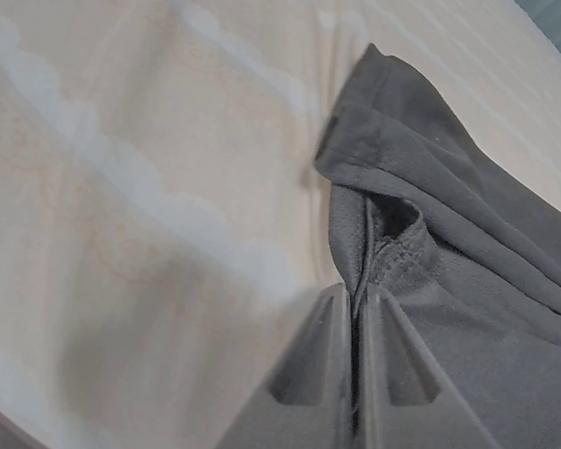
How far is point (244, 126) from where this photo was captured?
11.7 centimetres

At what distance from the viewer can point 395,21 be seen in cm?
19.3

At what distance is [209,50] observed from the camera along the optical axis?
4.70 inches

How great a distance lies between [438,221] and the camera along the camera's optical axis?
0.129 metres

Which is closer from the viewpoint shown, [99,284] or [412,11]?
[99,284]

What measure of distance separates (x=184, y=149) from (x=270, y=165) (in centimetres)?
3.3

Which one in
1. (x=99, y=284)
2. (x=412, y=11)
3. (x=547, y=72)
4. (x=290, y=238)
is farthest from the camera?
(x=547, y=72)

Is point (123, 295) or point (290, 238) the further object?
point (290, 238)

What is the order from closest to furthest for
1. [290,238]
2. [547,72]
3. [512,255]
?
[290,238] → [512,255] → [547,72]

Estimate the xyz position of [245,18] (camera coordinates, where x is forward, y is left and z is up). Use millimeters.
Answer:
(132, 24, 105)

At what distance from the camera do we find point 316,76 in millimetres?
139

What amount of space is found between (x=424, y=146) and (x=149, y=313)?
133 mm

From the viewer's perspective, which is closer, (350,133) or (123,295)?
(123,295)

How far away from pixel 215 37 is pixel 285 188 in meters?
0.081

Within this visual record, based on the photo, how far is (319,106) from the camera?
13.4 cm

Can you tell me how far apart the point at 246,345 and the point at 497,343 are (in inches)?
5.10

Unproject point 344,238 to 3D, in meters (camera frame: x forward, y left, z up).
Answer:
(0.113, -0.024, -0.006)

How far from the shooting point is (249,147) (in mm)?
115

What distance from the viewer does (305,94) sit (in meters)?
0.133

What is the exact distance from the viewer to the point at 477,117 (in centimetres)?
19.5

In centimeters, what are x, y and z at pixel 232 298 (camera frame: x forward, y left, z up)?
(9.9, 1.6, -2.4)

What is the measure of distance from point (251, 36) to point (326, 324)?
13.3 cm
